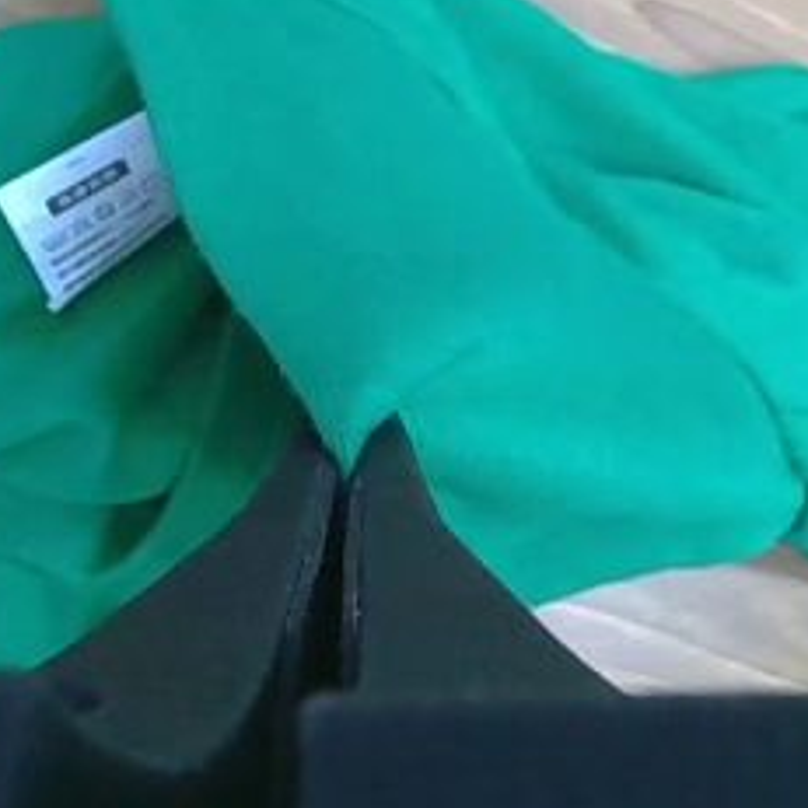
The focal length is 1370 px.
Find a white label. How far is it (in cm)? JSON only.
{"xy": [85, 208], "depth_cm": 27.2}
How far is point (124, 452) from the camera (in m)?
0.28
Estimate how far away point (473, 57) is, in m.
0.33
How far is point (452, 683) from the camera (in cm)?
7.6
